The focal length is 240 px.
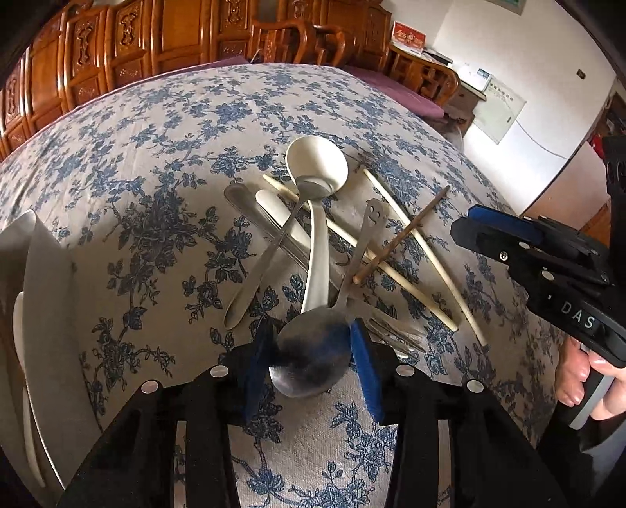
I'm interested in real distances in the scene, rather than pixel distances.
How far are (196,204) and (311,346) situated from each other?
5.26 inches

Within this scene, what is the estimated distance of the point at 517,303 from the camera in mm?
185

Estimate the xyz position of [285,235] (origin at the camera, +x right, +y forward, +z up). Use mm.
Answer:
(-19, 162, 21)

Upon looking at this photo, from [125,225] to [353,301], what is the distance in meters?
0.177

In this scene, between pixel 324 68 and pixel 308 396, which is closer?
pixel 308 396

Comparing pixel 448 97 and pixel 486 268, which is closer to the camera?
pixel 486 268

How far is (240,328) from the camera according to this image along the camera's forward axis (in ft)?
0.417

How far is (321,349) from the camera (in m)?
0.109

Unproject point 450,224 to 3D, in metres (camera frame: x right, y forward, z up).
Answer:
(0.141, 0.215, 0.043)

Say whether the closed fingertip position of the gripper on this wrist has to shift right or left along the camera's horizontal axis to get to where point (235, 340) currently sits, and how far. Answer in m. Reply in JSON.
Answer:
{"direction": "left", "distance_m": 0.042}

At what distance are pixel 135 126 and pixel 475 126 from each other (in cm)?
186.7

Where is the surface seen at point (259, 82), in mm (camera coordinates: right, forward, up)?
(-94, 326, 325)

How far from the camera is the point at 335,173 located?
195mm

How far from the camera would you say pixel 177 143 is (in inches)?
7.85

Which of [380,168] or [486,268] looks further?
[380,168]

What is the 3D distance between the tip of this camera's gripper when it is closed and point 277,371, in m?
0.032

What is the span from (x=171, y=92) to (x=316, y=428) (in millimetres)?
479

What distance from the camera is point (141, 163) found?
0.177 meters

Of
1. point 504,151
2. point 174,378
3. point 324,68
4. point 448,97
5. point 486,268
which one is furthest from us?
point 504,151

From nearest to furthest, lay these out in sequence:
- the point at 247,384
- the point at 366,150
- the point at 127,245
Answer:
the point at 247,384 < the point at 127,245 < the point at 366,150

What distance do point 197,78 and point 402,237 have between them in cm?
46.6

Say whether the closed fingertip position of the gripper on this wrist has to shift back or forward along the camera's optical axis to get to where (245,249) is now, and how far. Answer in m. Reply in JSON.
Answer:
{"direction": "forward", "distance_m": 0.023}

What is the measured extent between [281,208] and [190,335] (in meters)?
0.101

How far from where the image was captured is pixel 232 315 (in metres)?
0.130

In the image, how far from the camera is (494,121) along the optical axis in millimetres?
1037

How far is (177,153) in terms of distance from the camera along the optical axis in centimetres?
19.1

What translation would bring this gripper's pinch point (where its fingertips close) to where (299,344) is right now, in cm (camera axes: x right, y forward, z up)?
(-0.6, -2.2, -0.2)
